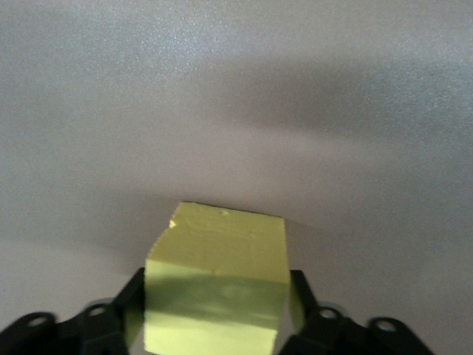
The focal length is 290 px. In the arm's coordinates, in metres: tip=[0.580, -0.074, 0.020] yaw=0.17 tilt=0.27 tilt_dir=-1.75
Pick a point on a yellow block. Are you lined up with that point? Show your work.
Yellow block: pixel (216, 285)
Where the gripper would land: (220, 289)
Gap right in the picture ≈ 0.004 m
Gap up in the picture ≈ 0.030 m
Picture right, in the arm's axes = (cos(yaw), sin(yaw)) = (cos(0.17), sin(0.17)) = (0.986, 0.169)
Picture up, in the arm's axes = (-sin(yaw), cos(yaw)) = (-0.169, 0.986)
Move = gap right × picture right + gap up × picture up = 0.004 × (0.986, 0.169) + 0.030 × (-0.169, 0.986) = (-0.001, 0.030) m
New position = tip + move = (0.580, -0.074) + (-0.001, 0.030) = (0.579, -0.044) m
Distance to move = √((-0.001)² + 0.030²) = 0.030 m
Lined up (within 0.02 m)? 0.030 ≥ 0.02, so no
